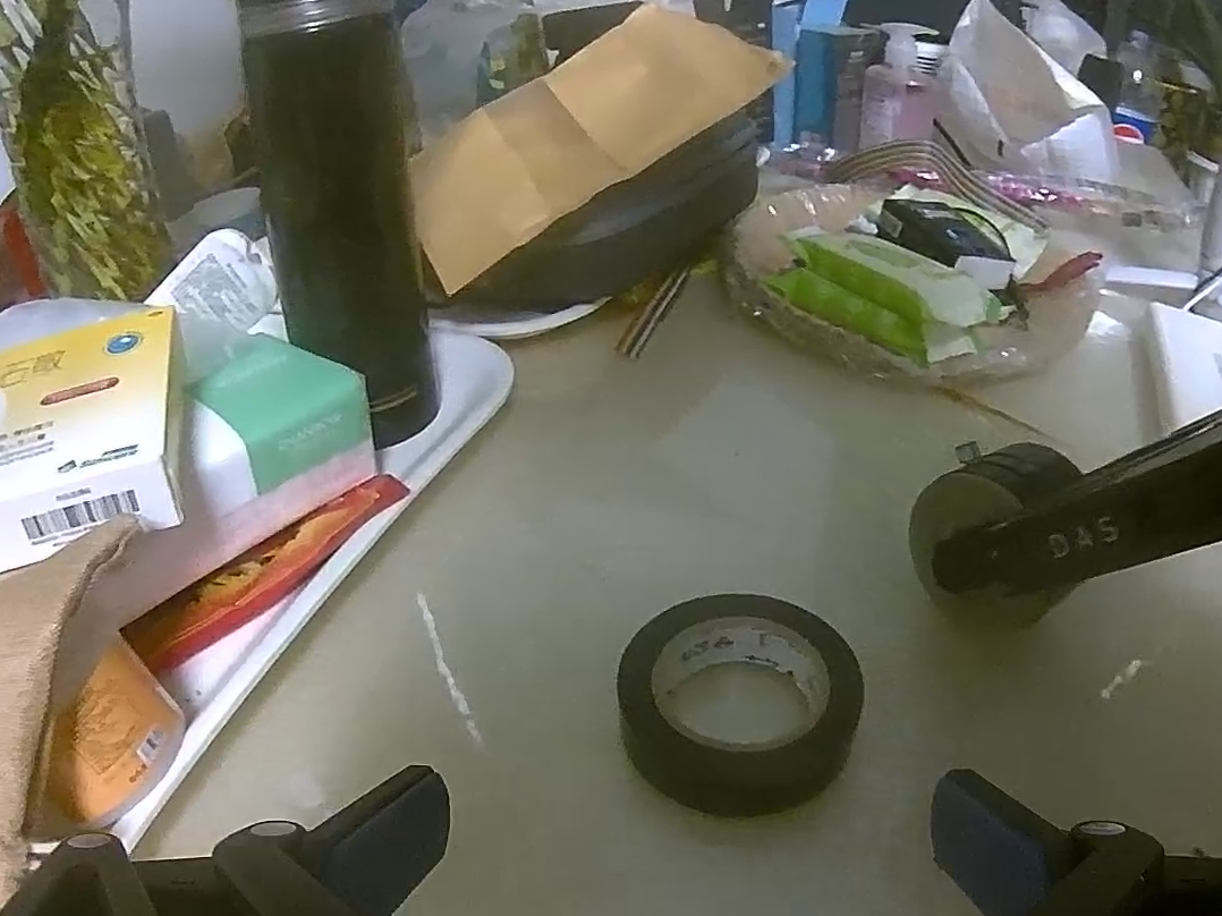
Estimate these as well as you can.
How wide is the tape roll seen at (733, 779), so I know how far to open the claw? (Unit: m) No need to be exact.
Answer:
The breadth of the tape roll seen at (733, 779) is about 0.07 m.
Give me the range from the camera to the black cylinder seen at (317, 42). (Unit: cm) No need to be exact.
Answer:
The range from the camera to the black cylinder seen at (317, 42) is 24 cm.
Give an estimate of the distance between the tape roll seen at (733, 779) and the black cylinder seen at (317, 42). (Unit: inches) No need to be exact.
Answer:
The Euclidean distance from the tape roll seen at (733, 779) to the black cylinder seen at (317, 42) measures 11 in.
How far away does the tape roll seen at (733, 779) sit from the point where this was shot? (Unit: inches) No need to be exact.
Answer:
The camera sees the tape roll seen at (733, 779) at a depth of 9 in.
